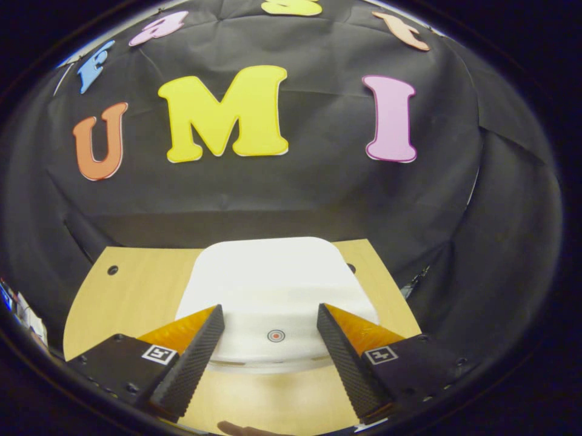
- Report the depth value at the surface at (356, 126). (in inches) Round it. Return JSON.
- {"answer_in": 17}
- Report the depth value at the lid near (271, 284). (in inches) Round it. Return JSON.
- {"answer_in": 8}
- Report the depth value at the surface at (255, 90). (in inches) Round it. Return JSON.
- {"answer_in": 15}
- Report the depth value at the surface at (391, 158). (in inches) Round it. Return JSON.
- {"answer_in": 19}
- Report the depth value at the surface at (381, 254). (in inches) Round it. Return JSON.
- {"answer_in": 29}
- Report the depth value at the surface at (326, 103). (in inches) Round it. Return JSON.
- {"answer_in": 16}
